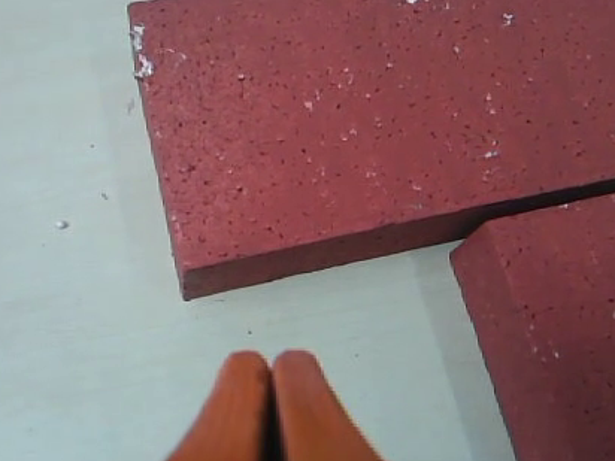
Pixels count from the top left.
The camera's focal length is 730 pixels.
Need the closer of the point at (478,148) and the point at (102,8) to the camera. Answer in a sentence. Of the point at (478,148) and the point at (102,8), the lower depth value goes to the point at (478,148).
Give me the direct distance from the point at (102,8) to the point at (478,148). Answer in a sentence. Going straight from the point at (102,8) to the point at (478,148) covers 7.6 in.
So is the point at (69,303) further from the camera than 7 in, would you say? Yes.
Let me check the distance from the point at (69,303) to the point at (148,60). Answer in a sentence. The direct distance between the point at (69,303) and the point at (148,60) works out to 4.2 in.
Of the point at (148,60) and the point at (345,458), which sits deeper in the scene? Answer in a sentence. Of the point at (148,60) and the point at (345,458), the camera is farther from the point at (148,60).
